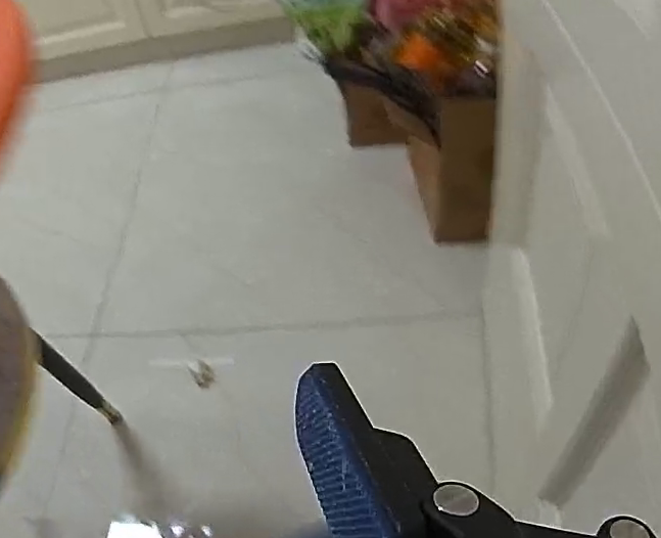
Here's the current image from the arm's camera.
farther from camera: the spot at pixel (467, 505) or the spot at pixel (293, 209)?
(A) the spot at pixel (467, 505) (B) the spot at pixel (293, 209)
B

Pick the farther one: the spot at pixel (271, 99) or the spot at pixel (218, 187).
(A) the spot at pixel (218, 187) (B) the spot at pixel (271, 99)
B

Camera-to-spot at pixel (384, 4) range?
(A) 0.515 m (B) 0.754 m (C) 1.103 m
C

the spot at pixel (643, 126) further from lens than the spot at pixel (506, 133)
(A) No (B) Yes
A

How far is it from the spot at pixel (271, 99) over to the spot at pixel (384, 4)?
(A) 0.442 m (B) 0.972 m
A

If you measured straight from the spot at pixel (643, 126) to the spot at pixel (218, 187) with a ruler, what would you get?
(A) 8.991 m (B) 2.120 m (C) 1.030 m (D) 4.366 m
C

